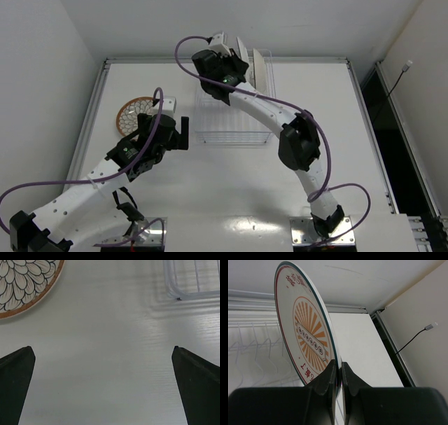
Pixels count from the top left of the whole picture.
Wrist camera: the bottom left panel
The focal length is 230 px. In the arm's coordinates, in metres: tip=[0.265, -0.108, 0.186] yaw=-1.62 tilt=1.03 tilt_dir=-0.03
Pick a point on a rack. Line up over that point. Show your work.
Rack: at (169, 269)
Spot straight below the gripper: (110, 356)
Offset right in the picture ≈ 0.087 m
Offset up in the picture ≈ 0.123 m
Picture right, in the arm's axes = (cos(yaw), sin(yaw)) = (cos(-1.62), sin(-1.62)) = (-0.049, -0.999)
Picture up, in the arm's axes = (-sin(yaw), cos(yaw)) = (0.999, -0.049)
Move = offset right × picture right + offset up × picture up = 0.087 × (-0.049, -0.999) + 0.123 × (0.999, -0.049) = (0.119, -0.093) m
Target = tip + move = (0.265, -0.108) + (0.119, -0.093) = (0.384, -0.201) m
Distance to move = √(0.119² + (-0.093)²) = 0.151 m
Lined up before moving (within 0.02 m)? 0.151 ≥ 0.02, so no
